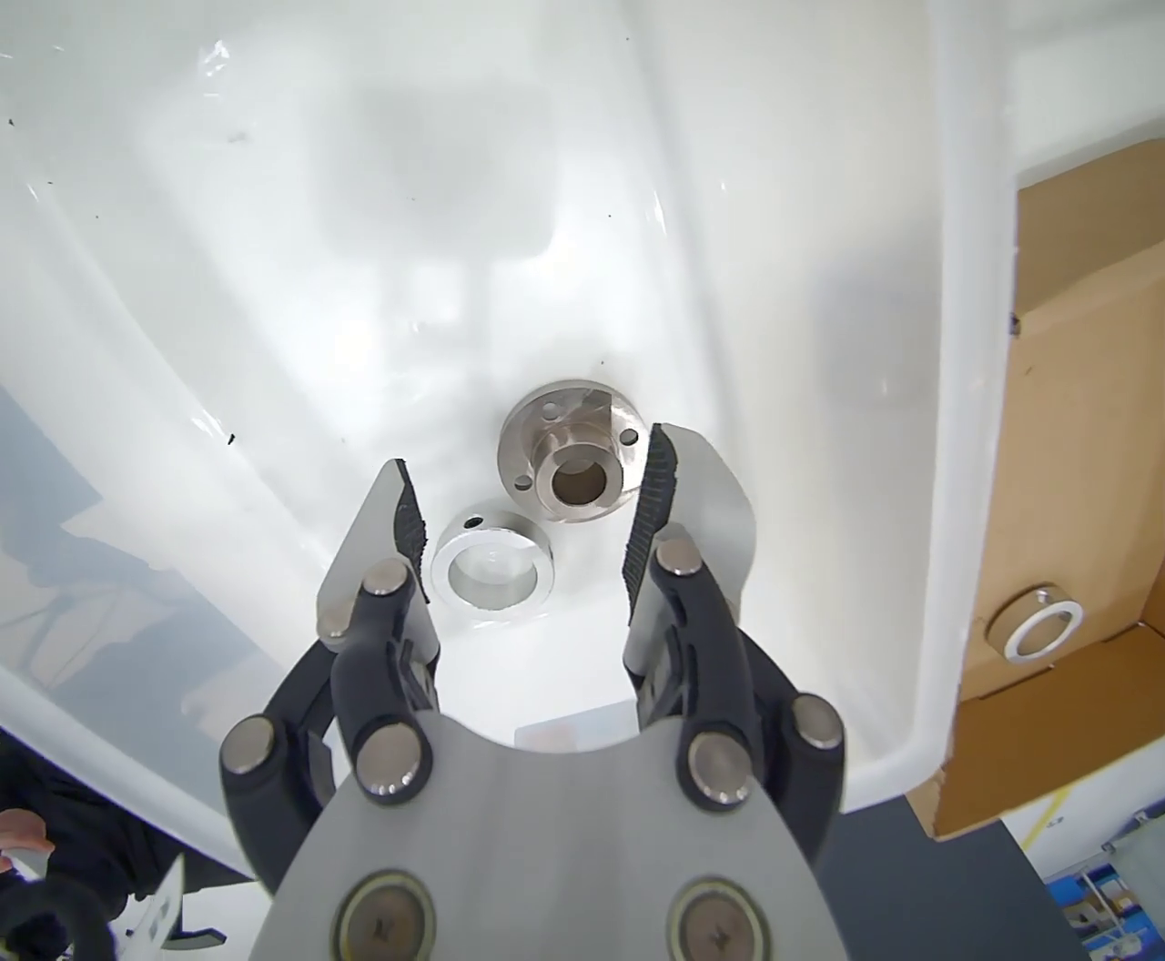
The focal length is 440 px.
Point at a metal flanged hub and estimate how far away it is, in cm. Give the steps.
Location: (572, 451)
Endpoints: (558, 520), (587, 382)
Size in the image = sqrt((587 - 558)^2 + (520 - 382)^2) = 141 px
Real size ≈ 4.9 cm
Distance = focal length * real size / size in the image = 440 * 4.9 / 141 = 15.3 cm
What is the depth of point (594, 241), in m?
0.13
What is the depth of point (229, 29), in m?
0.10
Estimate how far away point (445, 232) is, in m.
0.13
